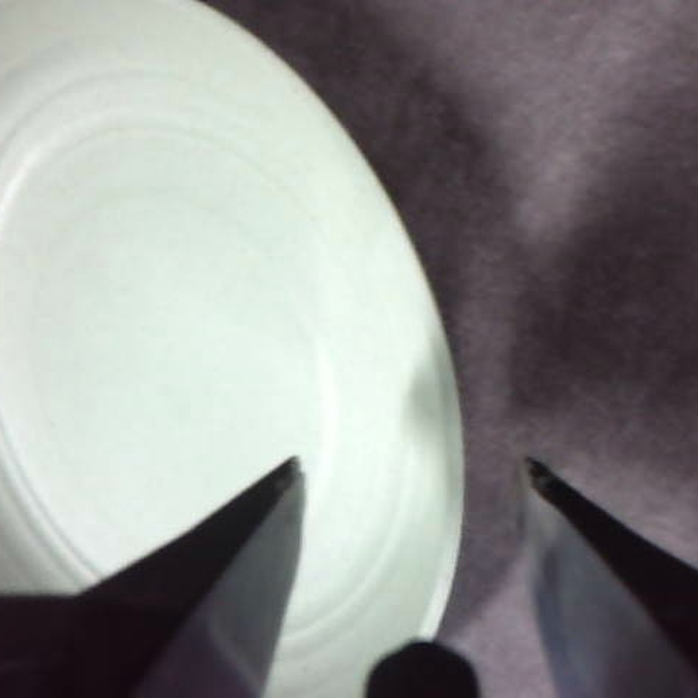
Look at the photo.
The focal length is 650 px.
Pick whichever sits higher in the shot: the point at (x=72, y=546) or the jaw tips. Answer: the jaw tips
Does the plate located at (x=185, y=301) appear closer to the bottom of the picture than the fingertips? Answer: no
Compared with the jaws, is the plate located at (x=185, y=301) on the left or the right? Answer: left
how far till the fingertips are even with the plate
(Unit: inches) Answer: 2 inches
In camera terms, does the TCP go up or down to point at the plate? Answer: up
